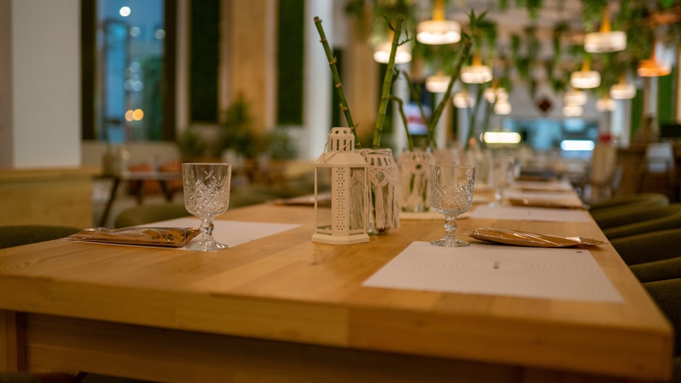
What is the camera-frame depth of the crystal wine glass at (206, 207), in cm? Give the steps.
Edge pixels: (206, 162), (206, 251)
Physical size across the line of sight: about 17.6 cm
Size in pixels = 251 - 162 = 89 px
Focal length: about 630 px
Depth = focal length * physical size / size in pixels = 630 * 17.6 / 89 = 124.6 cm
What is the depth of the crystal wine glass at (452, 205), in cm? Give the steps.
Edge pixels: (452, 165), (450, 247)
Physical size across the line of sight: about 17.5 cm
Size in pixels = sqrt((452 - 450)^2 + (247 - 165)^2) = 82 px
Depth = focal length * physical size / size in pixels = 630 * 17.5 / 82 = 134.5 cm
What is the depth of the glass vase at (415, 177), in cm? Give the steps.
Edge pixels: (415, 149), (415, 212)
Physical size across the line of sight: about 19.7 cm
Size in pixels = 212 - 149 = 63 px
Depth = focal length * physical size / size in pixels = 630 * 19.7 / 63 = 197.0 cm
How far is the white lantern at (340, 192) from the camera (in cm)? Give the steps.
Edge pixels: (340, 127), (340, 244)
Physical size across the line of sight: about 25.8 cm
Size in pixels = 244 - 127 = 117 px
Depth = focal length * physical size / size in pixels = 630 * 25.8 / 117 = 138.9 cm
